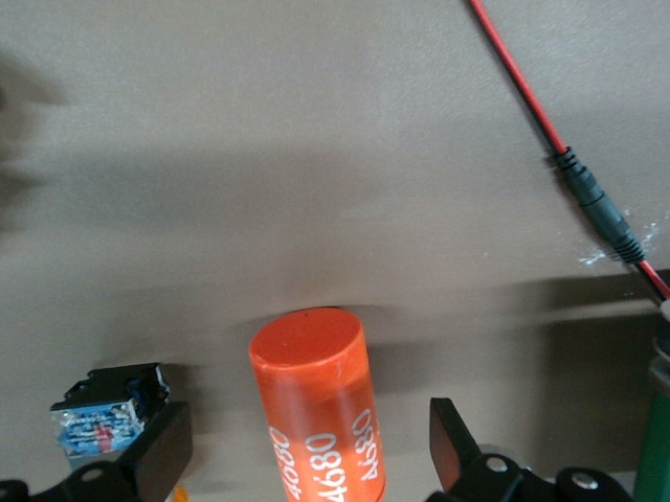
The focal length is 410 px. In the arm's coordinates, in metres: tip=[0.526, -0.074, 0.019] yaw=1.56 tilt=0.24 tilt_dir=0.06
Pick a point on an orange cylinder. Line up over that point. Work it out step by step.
Orange cylinder: at (314, 409)
Spot straight below the gripper: (312, 408)
Offset right in the picture ≈ 0.001 m
Offset up in the picture ≈ 0.012 m
Picture right, in the arm's axes = (cos(yaw), sin(yaw)) = (cos(1.56), sin(1.56)) = (0.011, 1.000)
Picture up, in the arm's axes = (-sin(yaw), cos(yaw)) = (-1.000, 0.011)
Move = offset right * picture right + offset up * picture up = 0.001 * (0.011, 1.000) + 0.012 * (-1.000, 0.011) = (-0.012, 0.001) m
Target = tip + move = (0.526, -0.074) + (-0.012, 0.001) = (0.514, -0.073) m
Length of the move = sqrt((-0.012)^2 + 0.001^2) = 0.012 m
Lined up before the move (within 0.02 m)? 0.012 < 0.02, so yes
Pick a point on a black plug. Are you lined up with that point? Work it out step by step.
Black plug: at (597, 204)
Spot straight below the gripper: (312, 408)
Offset right in the picture ≈ 0.118 m
Offset up in the picture ≈ 0.076 m
Picture right, in the arm's axes = (cos(yaw), sin(yaw)) = (cos(1.56), sin(1.56)) = (0.011, 1.000)
Picture up, in the arm's axes = (-sin(yaw), cos(yaw)) = (-1.000, 0.011)
Move = offset right * picture right + offset up * picture up = 0.118 * (0.011, 1.000) + 0.076 * (-1.000, 0.011) = (-0.075, 0.119) m
Target = tip + move = (0.526, -0.074) + (-0.075, 0.119) = (0.451, 0.045) m
Length of the move = sqrt((-0.075)^2 + 0.119^2) = 0.141 m
Lined up (within 0.02 m)? 0.141 >= 0.02, so no
